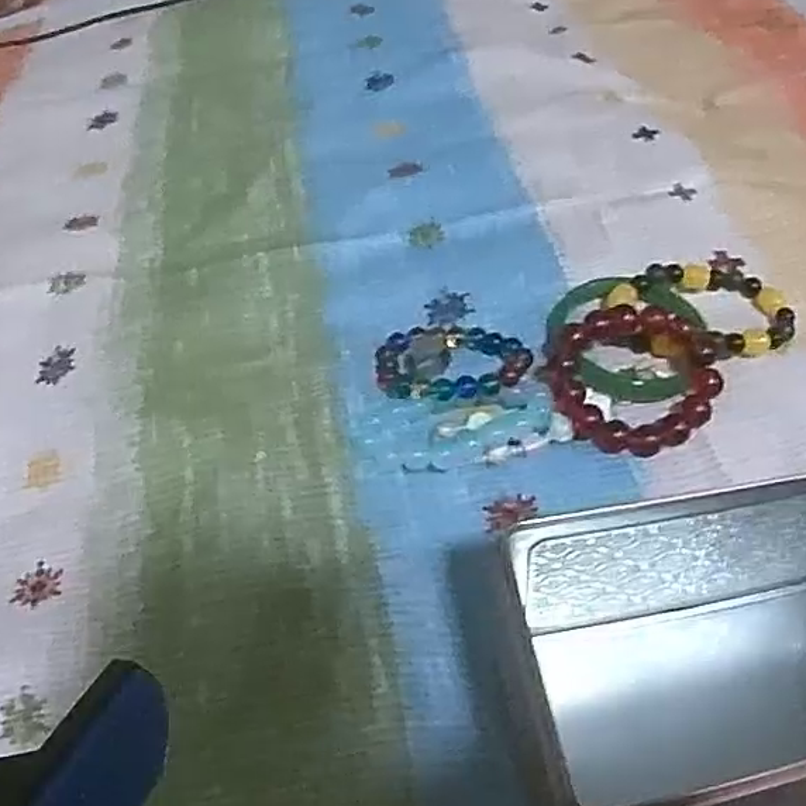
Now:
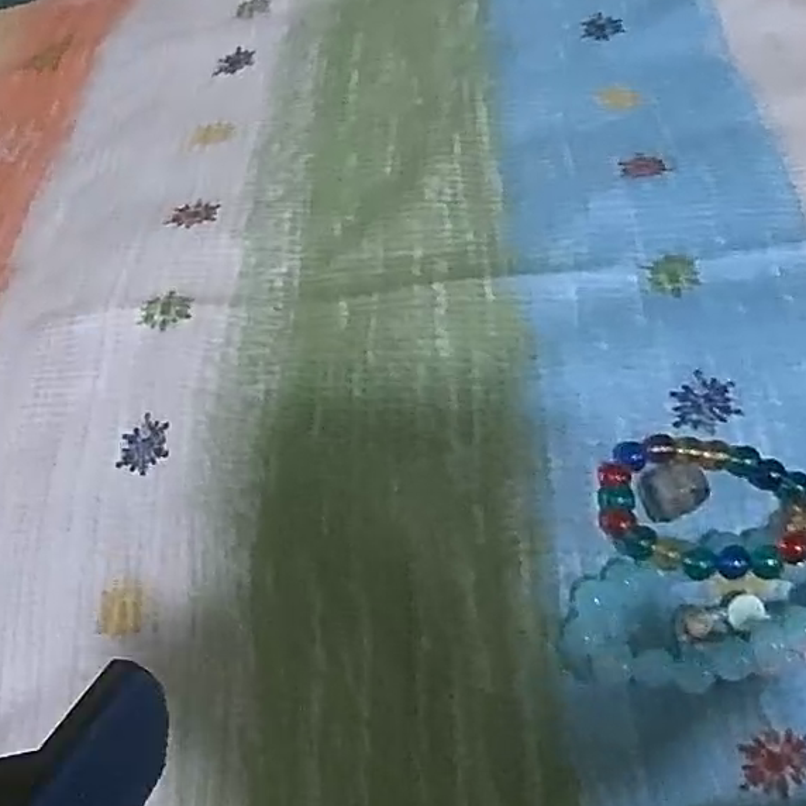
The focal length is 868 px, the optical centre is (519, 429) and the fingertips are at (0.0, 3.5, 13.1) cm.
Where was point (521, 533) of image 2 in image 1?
[323, 392]
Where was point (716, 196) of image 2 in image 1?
[458, 184]
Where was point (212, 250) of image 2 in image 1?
[97, 244]
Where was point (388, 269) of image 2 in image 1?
[224, 249]
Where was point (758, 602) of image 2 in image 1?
[488, 415]
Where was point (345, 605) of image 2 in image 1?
[206, 441]
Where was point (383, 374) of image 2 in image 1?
[224, 310]
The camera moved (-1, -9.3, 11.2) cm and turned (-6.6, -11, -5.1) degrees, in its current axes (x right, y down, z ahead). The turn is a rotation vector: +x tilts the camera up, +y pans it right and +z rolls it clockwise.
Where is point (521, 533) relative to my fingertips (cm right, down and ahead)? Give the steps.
Same point in image 1: (323, 392)
Lens distortion: small
Corrected for the turn = (323, 392) rotated by (6.6, 11, 5.1) degrees = (500, 283)
Shift in y = 283 - 533 = -250 px
Pixels from centre = 283 - 429 = -146 px
Depth = (focal length * move down - pixels from centre * move ahead) / shift = (868 * (-9.3) - (-146) * 11.2) / (-250) = (-8072.4 - (-1635.2)) / (-250) = -6437.2 / (-250) = 25.7 cm
Right of the camera = (x - centre x) * depth / focal length = (521 - 519) * 25.7 / 868 = 0.1 cm
Down from the camera = (y - centre y) * depth / focal length = (533 - 429) * 25.7 / 868 = 3.1 cm
From the fingertips = (right, down, depth) - fingertips = (0.1, 3.1, 25.7) - (0.0, 3.5, 13.1) = (0.1, -0.4, 12.6) cm
If I closed now, would that point be between the fingertips? no
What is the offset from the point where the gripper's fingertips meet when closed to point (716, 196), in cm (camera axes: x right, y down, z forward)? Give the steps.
Same point in image 1: (458, 184)
Lens distortion: small
Corrected for the turn = (458, 184) rotated by (6.6, 11, 5.1) degrees = (654, 72)
Shift in y = 72 - 196 = -124 px
Pixels from centre = 72 - 429 = -357 px
Depth = (focal length * move down - pixels from centre * move ahead) / shift = (868 * (-9.3) - (-357) * 11.2) / (-124) = (-8072.4 - (-3998.4)) / (-124) = -4074 / (-124) = 32.9 cm
Right of the camera: about 7.8 cm
Down from the camera: about -9.2 cm
From the fingertips = (right, down, depth) - fingertips = (7.8, -9.2, 32.9) - (0.0, 3.5, 13.1) = (7.8, -12.7, 19.8) cm
If I closed now, would that point be between the fingertips? no
